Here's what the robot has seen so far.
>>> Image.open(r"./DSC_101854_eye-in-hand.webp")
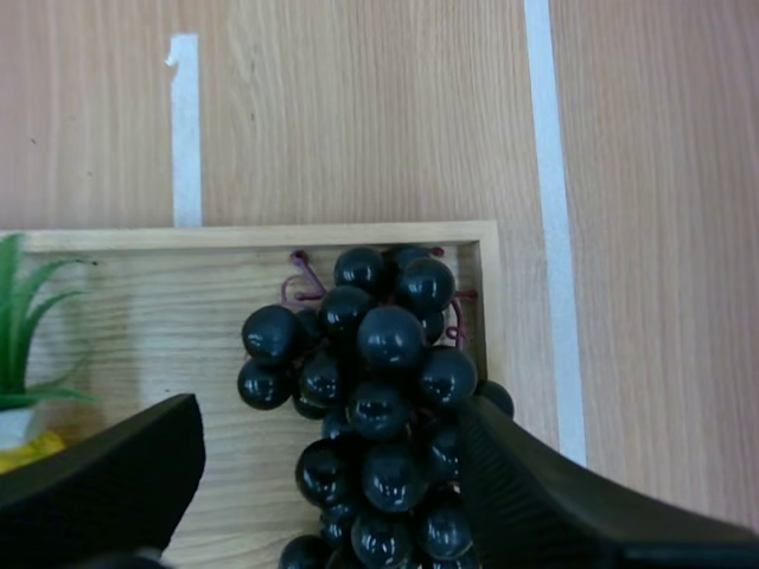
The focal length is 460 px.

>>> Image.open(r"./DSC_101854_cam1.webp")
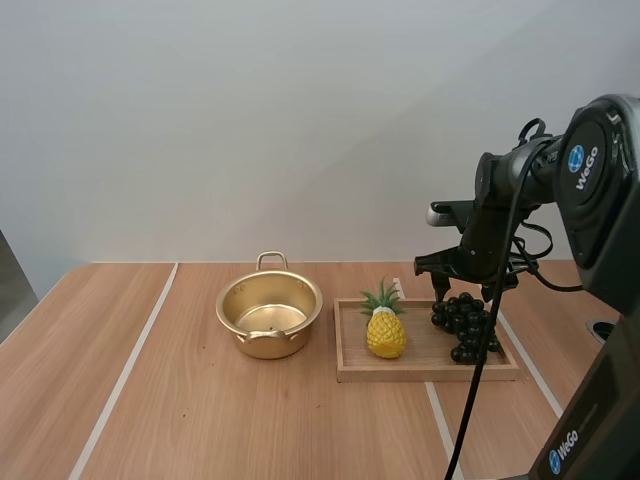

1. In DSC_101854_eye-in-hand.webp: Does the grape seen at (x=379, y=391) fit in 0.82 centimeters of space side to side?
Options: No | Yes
No
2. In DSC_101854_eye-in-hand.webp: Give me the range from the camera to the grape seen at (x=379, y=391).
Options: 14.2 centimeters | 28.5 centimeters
14.2 centimeters
